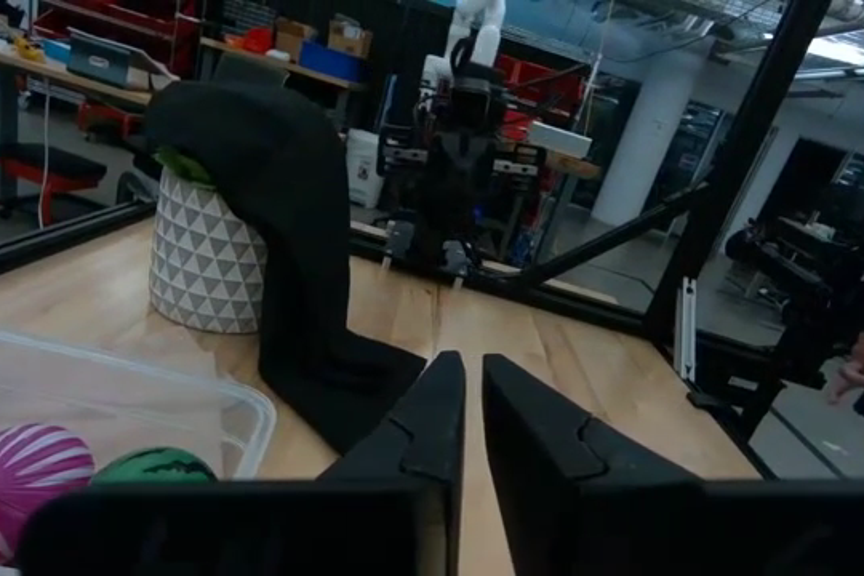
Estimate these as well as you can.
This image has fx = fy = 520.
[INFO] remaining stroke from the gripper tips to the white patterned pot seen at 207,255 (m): 0.321
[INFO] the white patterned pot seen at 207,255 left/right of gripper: left
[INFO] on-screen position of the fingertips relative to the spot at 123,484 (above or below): above
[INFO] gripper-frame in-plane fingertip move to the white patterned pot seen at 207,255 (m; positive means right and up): (-0.197, -0.063)
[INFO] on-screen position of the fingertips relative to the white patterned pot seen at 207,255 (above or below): below
